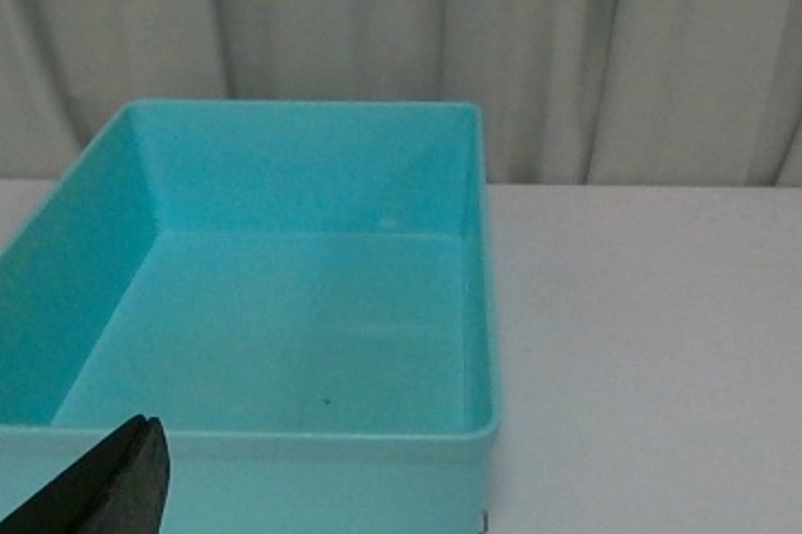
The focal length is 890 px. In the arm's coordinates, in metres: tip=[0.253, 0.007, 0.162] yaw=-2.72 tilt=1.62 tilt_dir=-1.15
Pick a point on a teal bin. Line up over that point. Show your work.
Teal bin: pixel (277, 336)
Going straight down, the gripper lands: below the picture
Offset right in the picture: about -0.091 m
Offset up in the picture: about 0.355 m
Picture right, in the arm's axes = (cos(yaw), sin(yaw)) = (cos(-2.72), sin(-2.72)) = (-0.912, -0.409)
Picture up, in the arm's axes = (-sin(yaw), cos(yaw)) = (0.409, -0.912)
Move = offset right * picture right + offset up * picture up = -0.091 * (-0.912, -0.409) + 0.355 * (0.409, -0.912) = (0.228, -0.287) m
Goal = tip + move = (0.253, 0.007) + (0.228, -0.287) = (0.481, -0.280) m
Distance to move = sqrt(0.228^2 + (-0.287)^2) = 0.367 m
Lined up already (within 0.02 m)? 0.367 >= 0.02, so no
